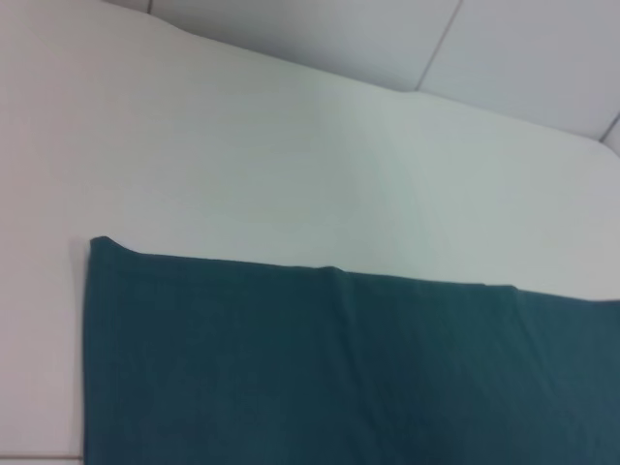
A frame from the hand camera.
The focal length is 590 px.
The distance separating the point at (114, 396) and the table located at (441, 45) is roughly 69cm.
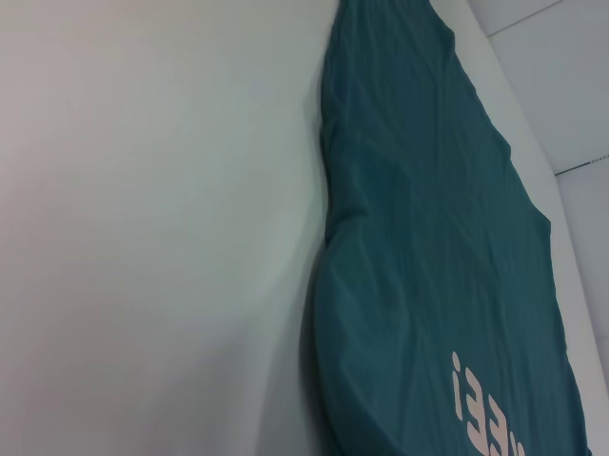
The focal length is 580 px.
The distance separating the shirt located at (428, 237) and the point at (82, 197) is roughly 29cm.
